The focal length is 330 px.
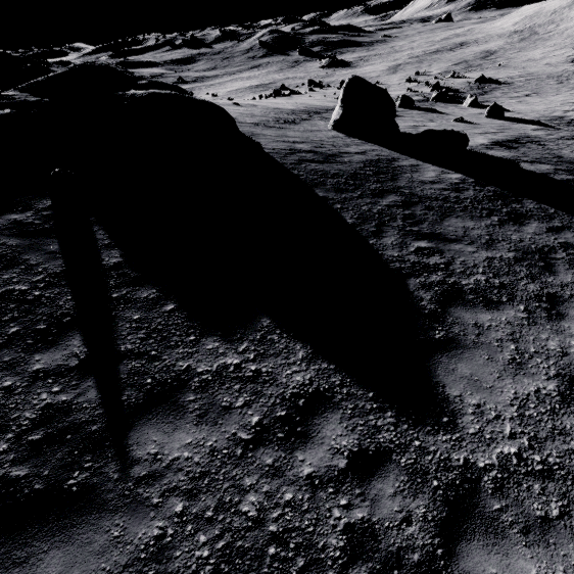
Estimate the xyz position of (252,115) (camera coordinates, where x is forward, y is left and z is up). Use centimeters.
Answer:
(1947, 196, 1001)

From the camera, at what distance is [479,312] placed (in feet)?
21.2

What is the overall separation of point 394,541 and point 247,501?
1.72 metres

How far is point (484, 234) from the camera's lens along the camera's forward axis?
8899 mm

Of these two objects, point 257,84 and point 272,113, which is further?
point 257,84

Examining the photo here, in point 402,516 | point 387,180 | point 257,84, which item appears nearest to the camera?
point 402,516

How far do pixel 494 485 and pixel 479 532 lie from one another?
64cm

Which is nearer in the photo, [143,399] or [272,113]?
[143,399]

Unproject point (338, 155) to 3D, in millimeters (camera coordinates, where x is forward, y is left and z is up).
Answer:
(13481, -2149, 5382)

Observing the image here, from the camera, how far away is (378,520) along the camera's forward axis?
3718mm

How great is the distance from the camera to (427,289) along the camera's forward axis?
699cm

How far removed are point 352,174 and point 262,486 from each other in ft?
34.8

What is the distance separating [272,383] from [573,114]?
38701 mm

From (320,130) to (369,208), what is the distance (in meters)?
9.62

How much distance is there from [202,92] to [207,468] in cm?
8733

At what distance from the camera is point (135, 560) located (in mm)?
3368

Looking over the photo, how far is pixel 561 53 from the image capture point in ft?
185

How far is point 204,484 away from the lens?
3.93m

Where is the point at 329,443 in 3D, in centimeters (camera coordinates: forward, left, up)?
(436, -58, -213)

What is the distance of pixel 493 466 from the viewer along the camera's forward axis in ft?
13.7

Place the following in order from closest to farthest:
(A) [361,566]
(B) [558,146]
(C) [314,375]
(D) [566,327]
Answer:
(A) [361,566] < (C) [314,375] < (D) [566,327] < (B) [558,146]

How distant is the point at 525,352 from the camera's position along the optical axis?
5.66 m

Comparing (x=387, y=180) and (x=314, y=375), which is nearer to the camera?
(x=314, y=375)
